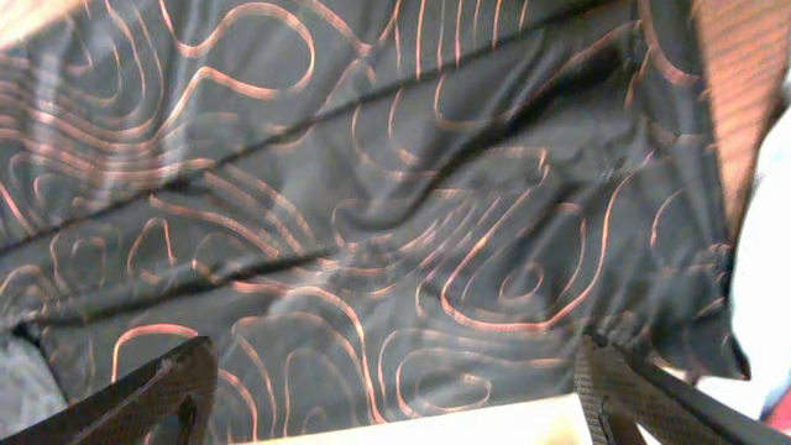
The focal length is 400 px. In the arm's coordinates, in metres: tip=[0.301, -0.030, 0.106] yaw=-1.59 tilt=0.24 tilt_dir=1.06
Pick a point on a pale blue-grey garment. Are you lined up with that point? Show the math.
Pale blue-grey garment: pixel (31, 396)
Going straight down, the gripper lands at: (442, 218)
Offset right in the image ≈ -0.345 m
Offset up in the image ≈ -0.190 m
Image right, in the arm's axes = (cos(yaw), sin(yaw)) = (cos(-1.59), sin(-1.59)) = (-0.019, -1.000)
Image up, in the arm's axes = (-sin(yaw), cos(yaw)) = (1.000, -0.019)
Move = offset right × image right + offset up × image up = -0.345 × (-0.019, -1.000) + (-0.190) × (1.000, -0.019) = (-0.183, 0.349) m
Target = tip + move = (0.301, -0.030) + (-0.183, 0.349) = (0.118, 0.319) m
Length of the move = √((-0.183)² + 0.349²) = 0.394 m
Lined up (within 0.02 m)? 0.394 ≥ 0.02, so no
